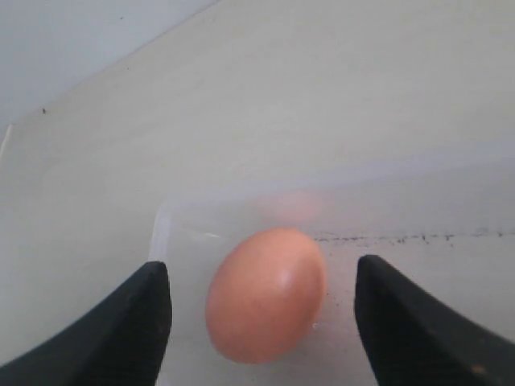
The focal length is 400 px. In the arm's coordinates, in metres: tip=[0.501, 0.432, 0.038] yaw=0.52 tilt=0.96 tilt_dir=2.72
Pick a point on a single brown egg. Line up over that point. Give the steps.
Single brown egg: at (265, 293)
Going straight down, the gripper lands at: (319, 296)
Gap right in the image ≈ -0.014 m
Gap up in the image ≈ 0.001 m
Image right, in the arm's axes = (cos(yaw), sin(yaw)) = (cos(0.52), sin(0.52)) = (0.868, 0.497)
Image up, in the arm's axes = (-sin(yaw), cos(yaw)) = (-0.497, 0.868)
Move = gap right × image right + gap up × image up = -0.014 × (0.868, 0.497) + 0.001 × (-0.497, 0.868) = (-0.013, -0.006) m
New position = tip + move = (0.501, 0.432) + (-0.013, -0.006) = (0.488, 0.426) m
Distance to move = √((-0.013)² + (-0.006)²) = 0.014 m
Lined up before the move (within 0.02 m)? 0.014 < 0.02, so yes
